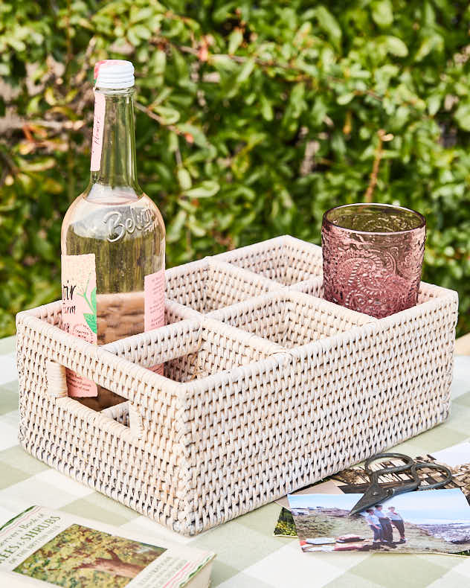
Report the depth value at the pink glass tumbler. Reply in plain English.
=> Measured from the camera, the pink glass tumbler is 49 inches away.
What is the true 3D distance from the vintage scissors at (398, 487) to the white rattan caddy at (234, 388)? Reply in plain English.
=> Going straight from the vintage scissors at (398, 487) to the white rattan caddy at (234, 388) covers 7 inches.
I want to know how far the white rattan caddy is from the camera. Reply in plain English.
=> The white rattan caddy appears at a camera distance of 43 inches.
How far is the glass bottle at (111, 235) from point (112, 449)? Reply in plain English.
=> The distance from the glass bottle at (111, 235) to point (112, 449) is 7 inches.
